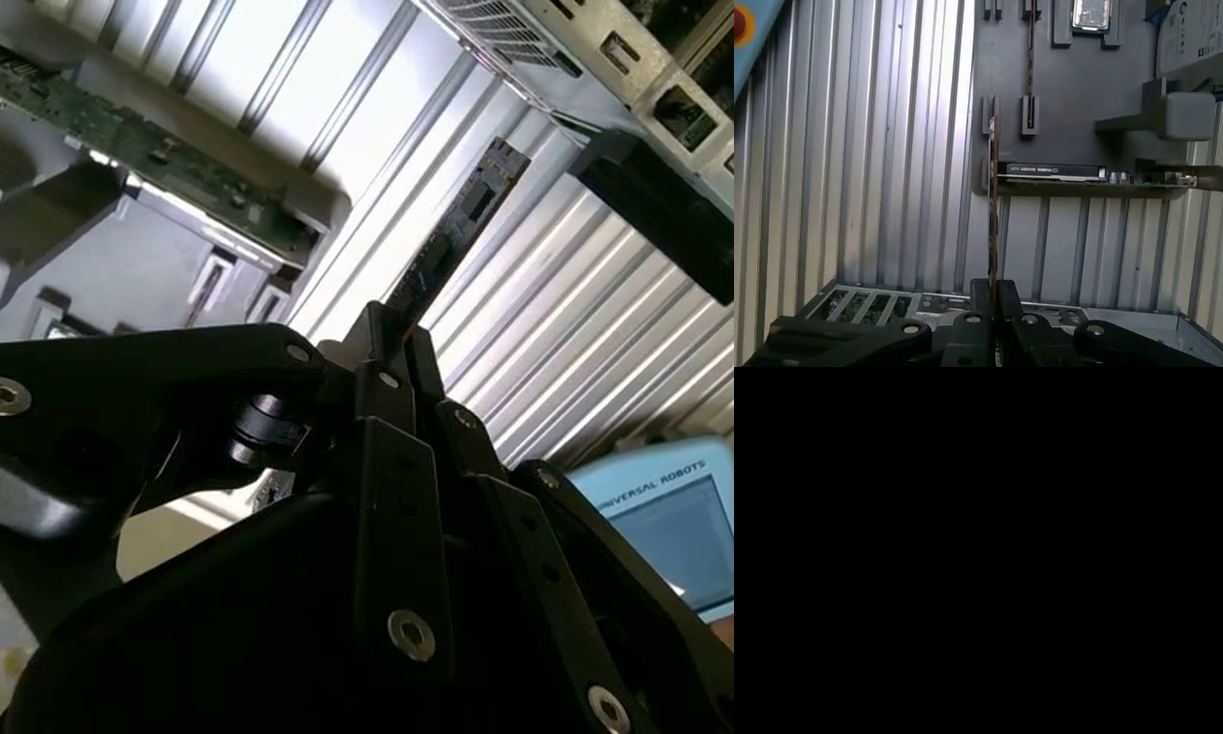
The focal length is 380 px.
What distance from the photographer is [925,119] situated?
14.49 inches

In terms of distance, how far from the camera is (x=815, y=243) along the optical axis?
0.375m

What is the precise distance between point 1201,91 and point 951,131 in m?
0.212

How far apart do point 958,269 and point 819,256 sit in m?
0.138

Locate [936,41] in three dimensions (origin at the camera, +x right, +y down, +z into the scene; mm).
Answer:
(-40, -137, 362)

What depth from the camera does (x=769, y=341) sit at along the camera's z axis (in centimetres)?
23.9

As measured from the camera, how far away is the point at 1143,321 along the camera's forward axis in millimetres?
382

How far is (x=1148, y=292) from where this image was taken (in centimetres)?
39.1

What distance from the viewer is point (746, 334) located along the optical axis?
383mm

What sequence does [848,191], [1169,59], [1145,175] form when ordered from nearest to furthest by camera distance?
[1145,175] < [1169,59] < [848,191]

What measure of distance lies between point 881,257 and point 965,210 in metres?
0.095

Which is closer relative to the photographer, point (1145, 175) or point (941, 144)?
point (1145, 175)

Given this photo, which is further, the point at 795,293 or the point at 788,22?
the point at 795,293

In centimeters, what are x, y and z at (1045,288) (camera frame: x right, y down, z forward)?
(6.6, 10.4, 38.7)

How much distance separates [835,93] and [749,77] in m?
0.085

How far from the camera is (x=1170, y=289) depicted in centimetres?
39.1

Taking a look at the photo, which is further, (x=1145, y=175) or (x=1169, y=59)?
(x=1169, y=59)

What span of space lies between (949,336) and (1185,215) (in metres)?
0.350

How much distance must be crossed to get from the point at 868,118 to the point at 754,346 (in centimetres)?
26.0

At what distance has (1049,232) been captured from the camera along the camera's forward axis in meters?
0.381

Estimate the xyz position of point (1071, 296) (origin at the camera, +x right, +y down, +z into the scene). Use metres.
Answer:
(0.093, 0.112, 0.388)

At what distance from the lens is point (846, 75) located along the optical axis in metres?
0.361

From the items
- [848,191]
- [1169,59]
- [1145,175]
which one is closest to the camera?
[1145,175]
